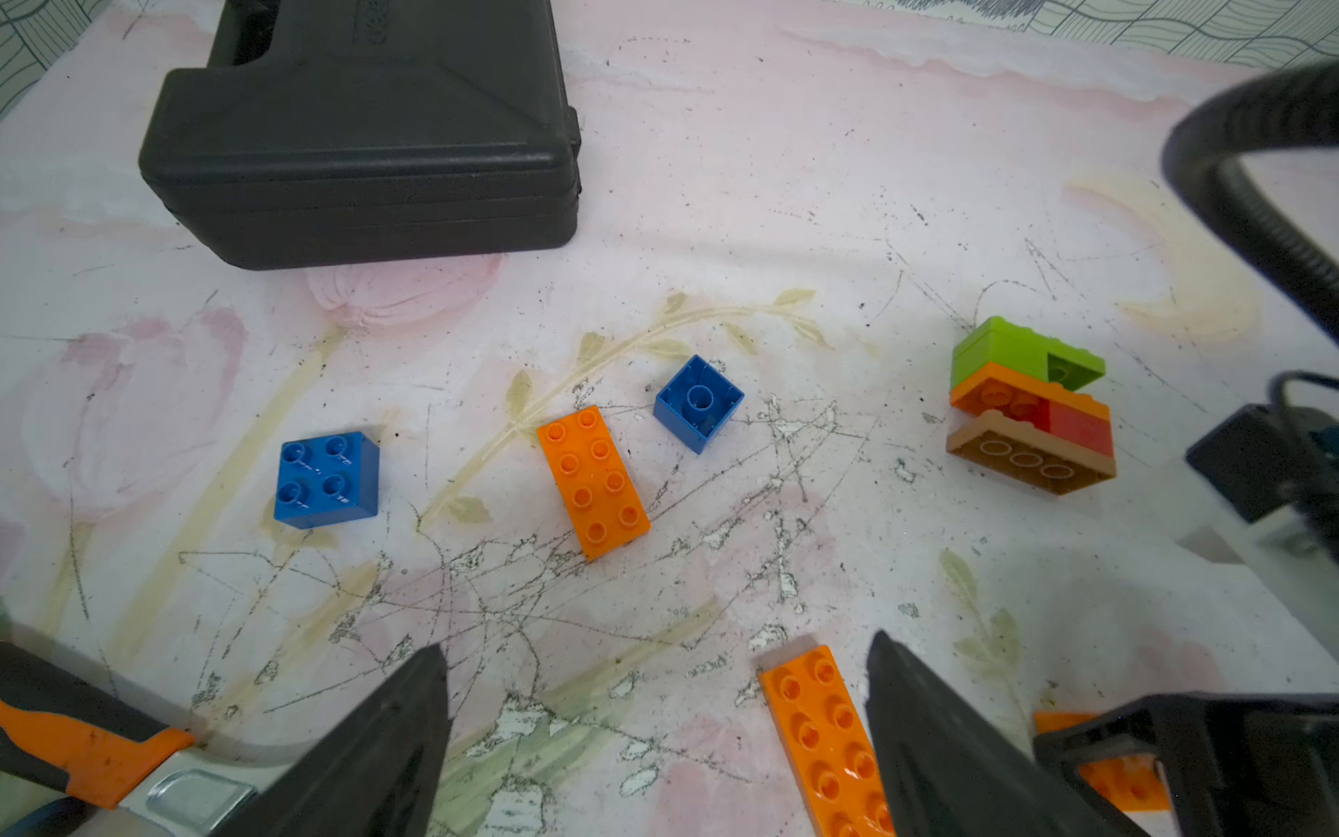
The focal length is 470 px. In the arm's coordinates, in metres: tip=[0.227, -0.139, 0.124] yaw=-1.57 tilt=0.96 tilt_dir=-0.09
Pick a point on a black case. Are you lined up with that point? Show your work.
Black case: at (369, 132)
Where the gripper would land if it went straight down: (626, 674)
Error right in the picture ≈ -0.128 m
Error up in the picture ≈ 0.207 m
Picture right, in the arm's axes = (cos(yaw), sin(yaw)) = (cos(-1.57), sin(-1.57)) = (0.001, -1.000)
Picture up, in the arm's axes = (-sin(yaw), cos(yaw)) = (1.000, 0.001)
Move = error right × picture right + error up × picture up = -0.128 × (0.001, -1.000) + 0.207 × (1.000, 0.001) = (0.207, 0.128) m
Goal = tip + move = (0.227, -0.139) + (0.207, 0.128) = (0.434, -0.011) m
Length of the move = √(0.207² + 0.128²) = 0.243 m
Lined up (within 0.02 m)? 0.243 ≥ 0.02, so no
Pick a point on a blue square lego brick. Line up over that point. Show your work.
Blue square lego brick: at (328, 466)
Where the gripper would land if it went straight down: (626, 674)
Error right in the picture ≈ -0.129 m
Error up in the picture ≈ 0.074 m
Picture right, in the arm's axes = (cos(yaw), sin(yaw)) = (cos(-1.57), sin(-1.57)) = (0.001, -1.000)
Picture up, in the arm's axes = (-sin(yaw), cos(yaw)) = (1.000, 0.001)
Move = error right × picture right + error up × picture up = -0.129 × (0.001, -1.000) + 0.074 × (1.000, 0.001) = (0.074, 0.129) m
Goal = tip + move = (0.227, -0.139) + (0.074, 0.129) = (0.301, -0.010) m
Length of the move = √(0.074² + 0.129²) = 0.149 m
Lined up already (within 0.02 m)? 0.149 ≥ 0.02, so no
